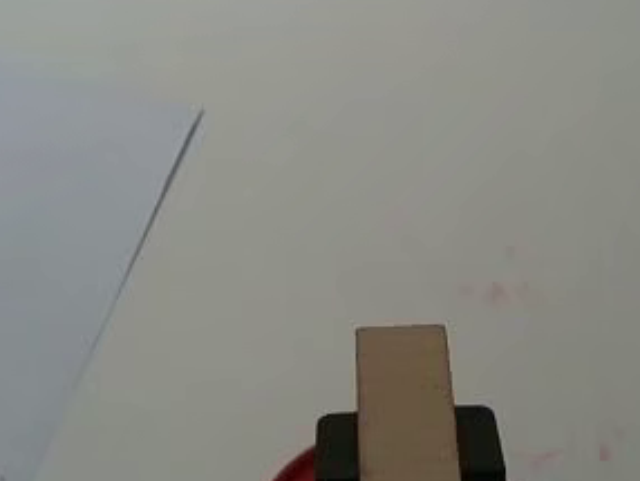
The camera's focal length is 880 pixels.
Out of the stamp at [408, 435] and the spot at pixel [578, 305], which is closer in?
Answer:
The stamp at [408, 435].
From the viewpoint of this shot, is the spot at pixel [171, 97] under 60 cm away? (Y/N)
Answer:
Y.
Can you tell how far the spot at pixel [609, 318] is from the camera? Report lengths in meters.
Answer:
0.246 m.
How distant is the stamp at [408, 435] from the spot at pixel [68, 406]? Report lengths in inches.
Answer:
3.9 in.
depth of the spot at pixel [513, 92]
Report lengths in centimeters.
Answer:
29.7 cm.
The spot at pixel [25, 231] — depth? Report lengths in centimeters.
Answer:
24.9 cm.
